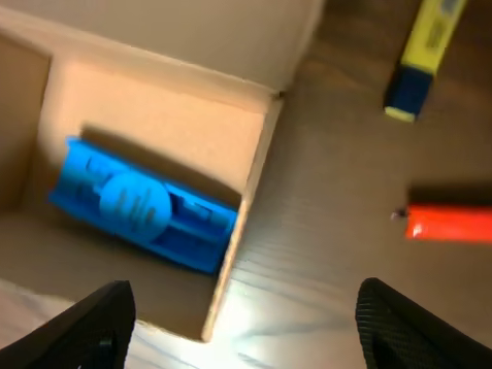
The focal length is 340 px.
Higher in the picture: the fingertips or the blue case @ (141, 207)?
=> The blue case @ (141, 207)
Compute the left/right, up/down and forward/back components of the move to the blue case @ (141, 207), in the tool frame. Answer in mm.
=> 75mm left, 47mm down and 141mm forward
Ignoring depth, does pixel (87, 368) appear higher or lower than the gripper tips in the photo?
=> Lower
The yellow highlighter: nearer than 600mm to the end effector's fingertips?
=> Yes
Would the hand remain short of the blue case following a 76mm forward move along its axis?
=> Yes
